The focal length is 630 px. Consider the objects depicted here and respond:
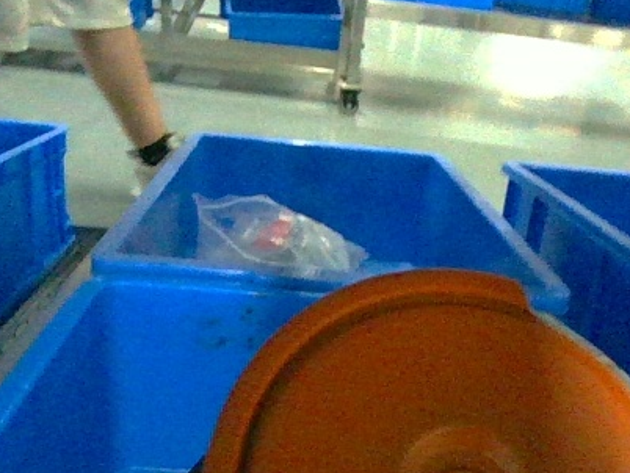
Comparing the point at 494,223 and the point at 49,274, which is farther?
the point at 49,274

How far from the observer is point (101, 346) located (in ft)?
1.324

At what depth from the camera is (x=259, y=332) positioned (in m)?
0.422

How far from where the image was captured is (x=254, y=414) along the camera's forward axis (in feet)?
0.207

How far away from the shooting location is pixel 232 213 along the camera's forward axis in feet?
2.315

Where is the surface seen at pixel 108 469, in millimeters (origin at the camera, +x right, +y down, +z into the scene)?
(-147, 165, 432)

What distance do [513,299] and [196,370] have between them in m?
0.384

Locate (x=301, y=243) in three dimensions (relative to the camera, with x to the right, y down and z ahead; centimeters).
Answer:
(-1.5, 0.9, 70.5)

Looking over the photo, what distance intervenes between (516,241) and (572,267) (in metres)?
0.163

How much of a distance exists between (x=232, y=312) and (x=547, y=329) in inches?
14.28

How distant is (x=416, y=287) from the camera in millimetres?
66

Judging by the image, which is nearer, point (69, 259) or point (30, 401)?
point (30, 401)

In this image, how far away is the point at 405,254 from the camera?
2.918 ft

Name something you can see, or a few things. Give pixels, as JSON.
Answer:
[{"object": "clear bag", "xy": [273, 238]}, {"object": "crate", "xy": [38, 448]}]

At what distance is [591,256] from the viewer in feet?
2.065

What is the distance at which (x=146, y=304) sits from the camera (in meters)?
0.412

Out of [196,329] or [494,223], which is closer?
[196,329]
